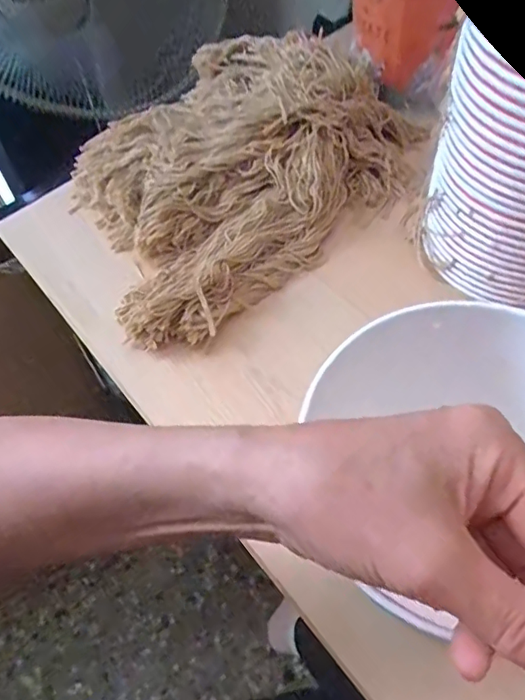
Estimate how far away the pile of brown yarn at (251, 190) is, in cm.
53.4
